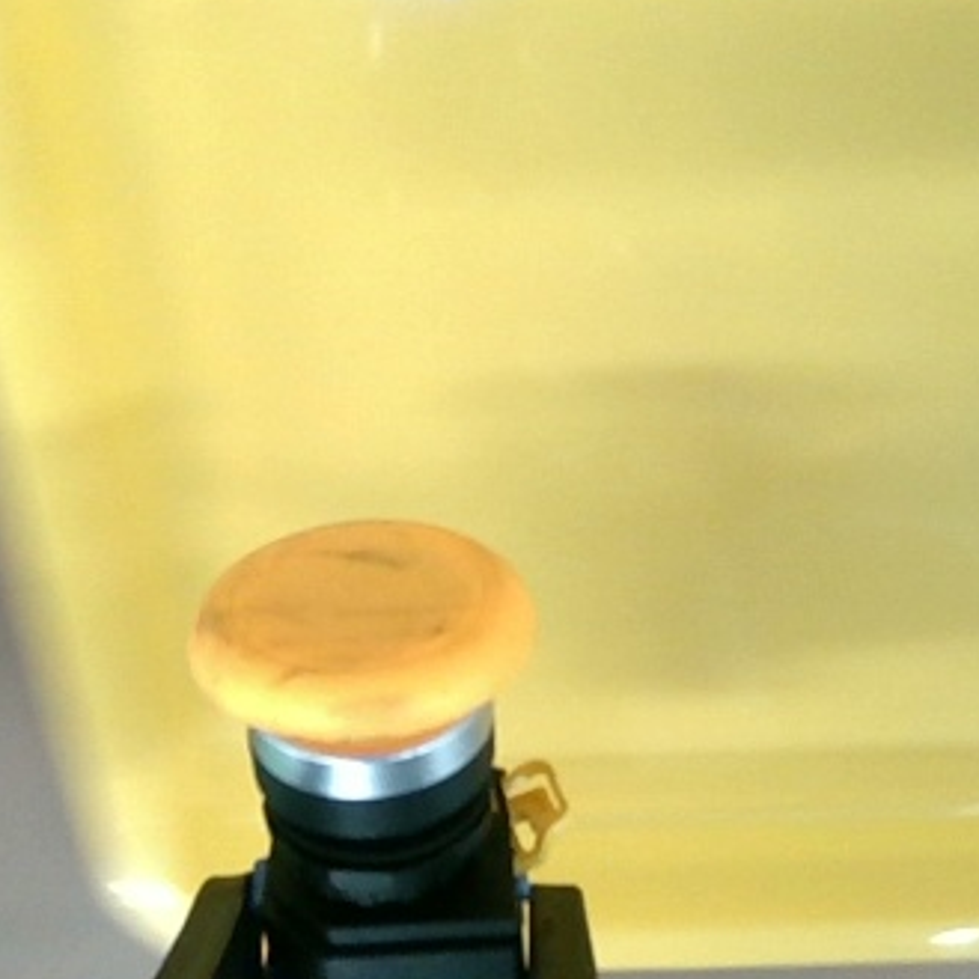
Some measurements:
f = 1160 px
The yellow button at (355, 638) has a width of 3.8 centimeters.
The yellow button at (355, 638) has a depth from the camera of 12.8 centimeters.
